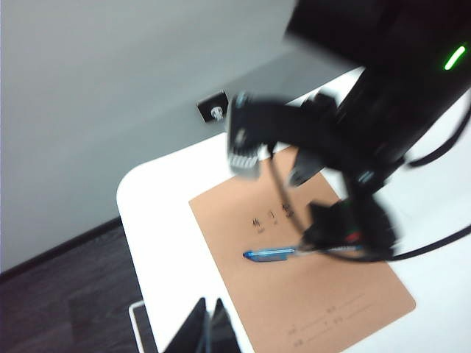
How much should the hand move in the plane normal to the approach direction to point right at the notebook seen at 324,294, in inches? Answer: Right 4.0 in, then down 8.7 in
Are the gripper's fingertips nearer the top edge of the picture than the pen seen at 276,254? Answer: No
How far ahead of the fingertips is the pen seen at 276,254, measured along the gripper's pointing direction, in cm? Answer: Approx. 24.8 cm
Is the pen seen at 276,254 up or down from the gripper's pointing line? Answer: Down
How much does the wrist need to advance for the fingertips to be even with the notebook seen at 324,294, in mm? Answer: Approx. 204 mm
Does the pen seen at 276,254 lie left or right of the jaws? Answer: Right
